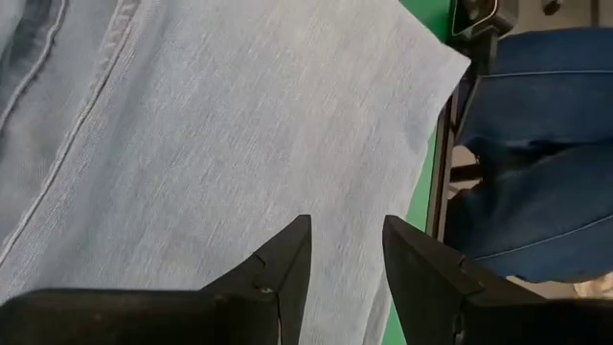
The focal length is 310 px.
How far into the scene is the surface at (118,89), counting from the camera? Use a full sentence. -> The surface at (118,89) has a depth from the camera of 16.6 centimetres.
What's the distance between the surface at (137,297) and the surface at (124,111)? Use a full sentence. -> The surface at (137,297) and the surface at (124,111) sit about 16.0 centimetres from each other.
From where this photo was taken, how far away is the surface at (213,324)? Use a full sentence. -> From the lens, the surface at (213,324) is about 3.6 centimetres away.
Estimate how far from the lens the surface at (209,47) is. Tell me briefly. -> The depth of the surface at (209,47) is 18.6 centimetres.
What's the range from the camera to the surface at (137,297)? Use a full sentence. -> In this image, the depth of the surface at (137,297) is roughly 3.5 centimetres.
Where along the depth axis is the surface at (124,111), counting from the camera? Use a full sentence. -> From where the picture was taken, the surface at (124,111) is about 16.6 centimetres away.
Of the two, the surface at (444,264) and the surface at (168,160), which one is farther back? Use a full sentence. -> For the surface at (444,264) versus the surface at (168,160), the deeper object is the surface at (168,160).
